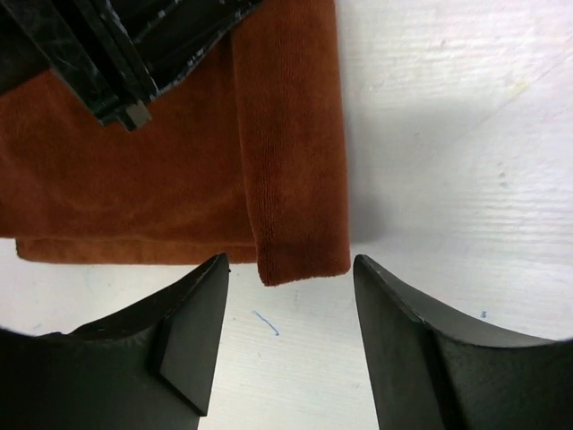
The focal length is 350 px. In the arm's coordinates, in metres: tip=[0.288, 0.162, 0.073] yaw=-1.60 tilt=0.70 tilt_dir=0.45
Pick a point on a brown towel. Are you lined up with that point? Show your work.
Brown towel: at (100, 210)
Going straight down, the gripper lands at: (308, 246)
Gap right in the image ≈ -0.160 m
Gap up in the image ≈ -0.001 m
Image right, in the arm's axes = (cos(yaw), sin(yaw)) = (cos(-1.60), sin(-1.60)) = (-0.029, -1.000)
Image up, in the arm's axes = (-sin(yaw), cos(yaw)) = (1.000, -0.029)
Move = gap right · image right + gap up · image up = -0.160 · (-0.029, -1.000) + (-0.001) · (1.000, -0.029) = (0.004, 0.160) m
Target = tip + move = (0.288, 0.162) + (0.004, 0.160) = (0.292, 0.322) m
Length of the move = √(0.004² + 0.160²) = 0.160 m
Lined up (within 0.02 m)? 0.160 ≥ 0.02, so no
